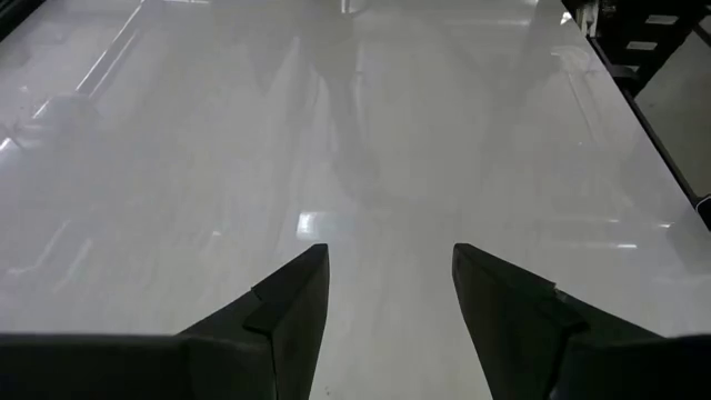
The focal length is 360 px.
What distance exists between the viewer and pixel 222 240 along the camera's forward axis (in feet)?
0.920

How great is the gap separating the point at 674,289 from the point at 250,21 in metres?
0.523

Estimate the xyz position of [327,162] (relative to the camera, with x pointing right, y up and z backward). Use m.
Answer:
(-0.029, 0.038, -0.330)

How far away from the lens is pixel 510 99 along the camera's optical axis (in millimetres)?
391

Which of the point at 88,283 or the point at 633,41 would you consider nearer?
the point at 88,283

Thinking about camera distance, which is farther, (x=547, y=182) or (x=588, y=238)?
(x=547, y=182)

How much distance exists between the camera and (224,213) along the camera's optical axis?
295 mm

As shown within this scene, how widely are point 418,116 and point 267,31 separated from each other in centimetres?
23.4

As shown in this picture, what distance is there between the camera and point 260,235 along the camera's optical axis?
284mm

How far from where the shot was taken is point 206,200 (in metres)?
0.302

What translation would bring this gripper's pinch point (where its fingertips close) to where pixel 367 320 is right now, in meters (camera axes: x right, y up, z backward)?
(-0.004, -0.061, -0.138)

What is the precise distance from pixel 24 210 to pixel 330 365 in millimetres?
279

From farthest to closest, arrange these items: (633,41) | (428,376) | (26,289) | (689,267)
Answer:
(633,41) → (689,267) → (26,289) → (428,376)

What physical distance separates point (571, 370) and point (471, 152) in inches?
11.99

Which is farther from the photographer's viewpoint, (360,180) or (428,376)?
(360,180)

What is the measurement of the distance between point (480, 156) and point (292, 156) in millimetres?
176

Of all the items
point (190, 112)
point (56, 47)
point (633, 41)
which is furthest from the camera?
point (633, 41)

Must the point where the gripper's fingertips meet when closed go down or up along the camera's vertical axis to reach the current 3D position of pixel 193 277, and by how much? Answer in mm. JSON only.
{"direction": "down", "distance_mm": 34}

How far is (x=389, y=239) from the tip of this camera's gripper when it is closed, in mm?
176

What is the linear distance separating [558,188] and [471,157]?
80 mm

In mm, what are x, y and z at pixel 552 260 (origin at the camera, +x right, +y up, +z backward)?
(150, -44, -277)

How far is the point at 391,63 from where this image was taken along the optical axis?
42.2 cm

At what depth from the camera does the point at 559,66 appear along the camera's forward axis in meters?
0.430

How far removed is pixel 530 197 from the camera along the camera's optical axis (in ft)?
1.028

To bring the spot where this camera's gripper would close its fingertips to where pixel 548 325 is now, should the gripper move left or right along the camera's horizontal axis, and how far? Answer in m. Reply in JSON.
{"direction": "right", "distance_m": 0.023}

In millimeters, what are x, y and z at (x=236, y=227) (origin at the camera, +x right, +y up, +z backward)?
(-98, -19, -288)

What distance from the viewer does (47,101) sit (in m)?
0.367
